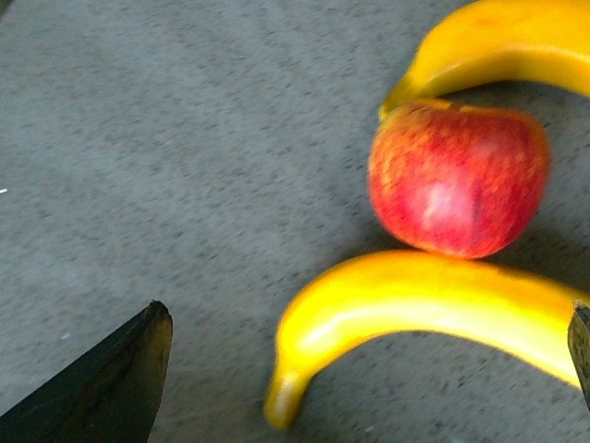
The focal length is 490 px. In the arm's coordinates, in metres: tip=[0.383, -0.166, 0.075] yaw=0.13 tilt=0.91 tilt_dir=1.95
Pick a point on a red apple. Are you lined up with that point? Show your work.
Red apple: pixel (459, 172)
Where the gripper would land if lowered straight down: (427, 363)
Gap right in the image ~ 0.021 m
Gap up in the image ~ 0.064 m
Image right, in the arm's axes = (cos(yaw), sin(yaw)) = (cos(0.13), sin(0.13)) = (0.992, 0.130)
Image up, in the arm's axes = (-sin(yaw), cos(yaw)) = (-0.130, 0.992)
Move = gap right * image right + gap up * image up = 0.021 * (0.992, 0.130) + 0.064 * (-0.130, 0.992) = (0.013, 0.066) m
New position = tip + move = (0.383, -0.166) + (0.013, 0.066) = (0.396, -0.100) m
Distance to move = sqrt(0.013**2 + 0.066**2) = 0.067 m
Lined up (within 0.02 m)? 0.067 >= 0.02, so no
